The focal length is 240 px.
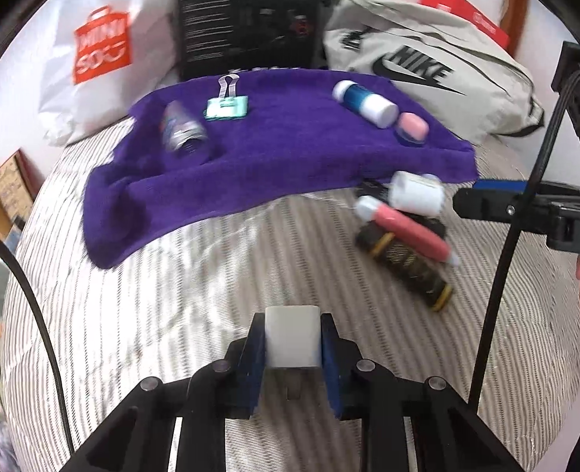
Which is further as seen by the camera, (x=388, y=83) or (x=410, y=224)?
(x=388, y=83)

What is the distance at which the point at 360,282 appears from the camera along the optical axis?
143 millimetres

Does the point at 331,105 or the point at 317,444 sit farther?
the point at 331,105

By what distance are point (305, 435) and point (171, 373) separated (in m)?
0.08

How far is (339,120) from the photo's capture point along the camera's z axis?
0.25 m

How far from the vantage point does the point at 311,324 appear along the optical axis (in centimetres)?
9.9

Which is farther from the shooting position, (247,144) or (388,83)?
(388,83)

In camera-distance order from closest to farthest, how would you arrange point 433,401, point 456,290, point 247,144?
point 433,401, point 456,290, point 247,144

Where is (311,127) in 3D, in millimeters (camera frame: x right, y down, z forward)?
(22, -113, 233)

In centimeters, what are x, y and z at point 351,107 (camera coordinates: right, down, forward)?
(7.4, -15.8, 25.7)

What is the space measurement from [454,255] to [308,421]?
0.485 ft

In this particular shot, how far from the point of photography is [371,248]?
0.491 ft

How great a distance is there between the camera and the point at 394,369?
4.36 inches

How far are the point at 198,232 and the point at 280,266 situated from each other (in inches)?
2.46

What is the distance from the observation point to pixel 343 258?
15.2cm

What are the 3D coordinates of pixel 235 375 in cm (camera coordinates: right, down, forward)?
(-1.9, 4.7, 7.1)

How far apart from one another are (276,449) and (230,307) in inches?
3.29

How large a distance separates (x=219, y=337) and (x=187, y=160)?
0.14 m

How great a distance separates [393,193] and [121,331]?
0.677 feet

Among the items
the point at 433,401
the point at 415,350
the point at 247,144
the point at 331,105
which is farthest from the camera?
the point at 331,105

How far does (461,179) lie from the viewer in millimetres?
203

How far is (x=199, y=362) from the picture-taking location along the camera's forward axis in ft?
0.36

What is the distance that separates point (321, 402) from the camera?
10.1 cm
